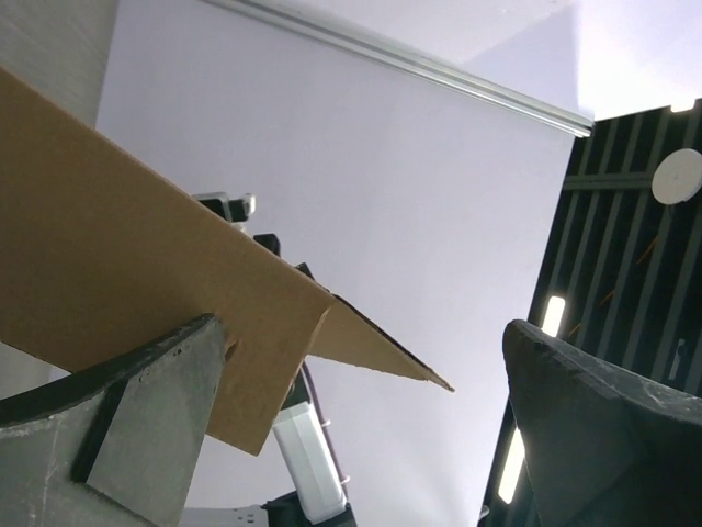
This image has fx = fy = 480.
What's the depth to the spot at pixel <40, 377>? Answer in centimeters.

72.1 centimeters

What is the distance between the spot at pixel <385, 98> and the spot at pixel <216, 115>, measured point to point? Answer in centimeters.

30.7 centimeters

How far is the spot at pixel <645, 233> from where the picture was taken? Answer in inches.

75.7 inches

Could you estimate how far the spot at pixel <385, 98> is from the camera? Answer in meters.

0.884 meters

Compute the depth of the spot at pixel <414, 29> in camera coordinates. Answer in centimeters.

77.6 centimeters

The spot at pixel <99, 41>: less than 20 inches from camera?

nope

